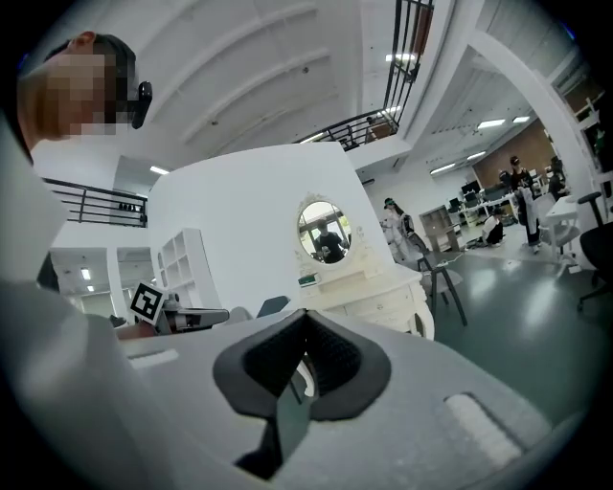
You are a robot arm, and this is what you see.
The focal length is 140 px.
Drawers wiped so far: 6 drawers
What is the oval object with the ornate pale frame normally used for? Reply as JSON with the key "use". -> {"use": "seeing your own reflection"}
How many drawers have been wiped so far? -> 6 drawers
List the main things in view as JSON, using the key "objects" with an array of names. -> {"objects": ["gripper", "dressing table", "mirror", "shelf unit", "people", "railings", "ceiling lights", "square black-and-white marker", "office chair"]}
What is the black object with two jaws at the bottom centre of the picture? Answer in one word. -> Gripper
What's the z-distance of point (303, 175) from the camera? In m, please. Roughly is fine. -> 1.3
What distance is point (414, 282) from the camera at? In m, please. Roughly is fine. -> 0.7
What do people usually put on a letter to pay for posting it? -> A postage stamp
